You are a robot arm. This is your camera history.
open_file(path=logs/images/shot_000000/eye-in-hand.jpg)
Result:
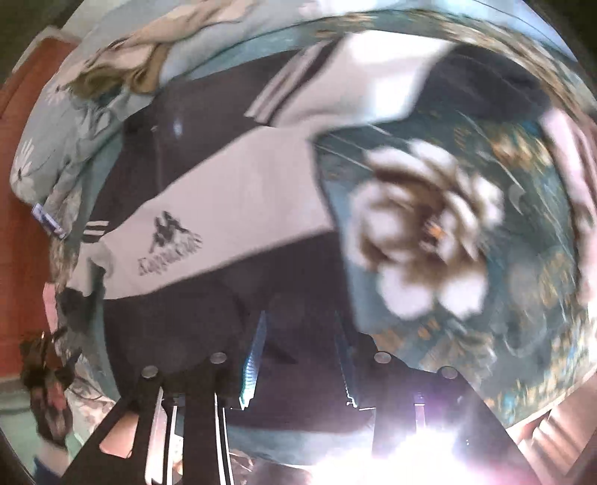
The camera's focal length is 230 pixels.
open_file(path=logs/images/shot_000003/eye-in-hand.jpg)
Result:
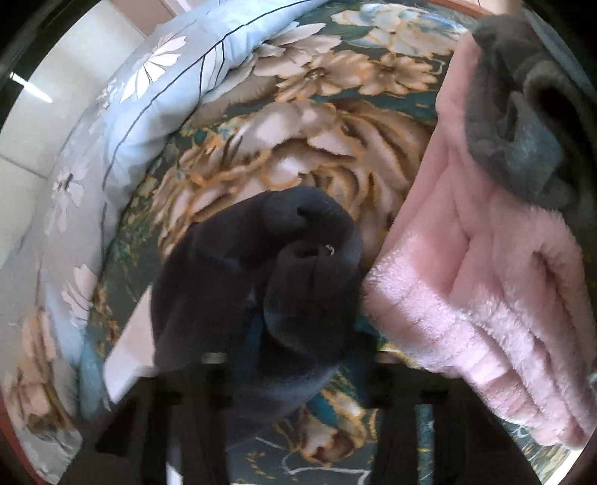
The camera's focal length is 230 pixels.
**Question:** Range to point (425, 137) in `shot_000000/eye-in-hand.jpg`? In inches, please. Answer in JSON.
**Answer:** {"answer_in": 6.7}

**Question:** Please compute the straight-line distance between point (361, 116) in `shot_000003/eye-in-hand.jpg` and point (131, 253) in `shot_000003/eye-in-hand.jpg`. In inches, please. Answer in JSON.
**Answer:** {"answer_in": 10.2}

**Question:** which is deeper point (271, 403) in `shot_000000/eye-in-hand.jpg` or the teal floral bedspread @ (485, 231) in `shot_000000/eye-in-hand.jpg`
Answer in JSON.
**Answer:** {"answer": "point (271, 403) in `shot_000000/eye-in-hand.jpg`"}

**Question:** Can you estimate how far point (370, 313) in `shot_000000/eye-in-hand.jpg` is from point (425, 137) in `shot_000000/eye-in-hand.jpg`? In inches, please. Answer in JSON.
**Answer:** {"answer_in": 6.8}

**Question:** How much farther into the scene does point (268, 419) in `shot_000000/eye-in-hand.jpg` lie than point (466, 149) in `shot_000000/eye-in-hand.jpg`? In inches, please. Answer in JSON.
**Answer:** {"answer_in": 1.5}

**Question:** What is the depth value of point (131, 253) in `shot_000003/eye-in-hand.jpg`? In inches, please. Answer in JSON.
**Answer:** {"answer_in": 8.0}

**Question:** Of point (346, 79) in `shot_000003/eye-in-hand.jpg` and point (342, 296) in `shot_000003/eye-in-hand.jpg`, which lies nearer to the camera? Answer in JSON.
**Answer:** {"answer": "point (342, 296) in `shot_000003/eye-in-hand.jpg`"}

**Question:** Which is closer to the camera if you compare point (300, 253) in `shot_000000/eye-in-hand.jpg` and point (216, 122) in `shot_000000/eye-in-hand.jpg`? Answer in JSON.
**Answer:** {"answer": "point (300, 253) in `shot_000000/eye-in-hand.jpg`"}

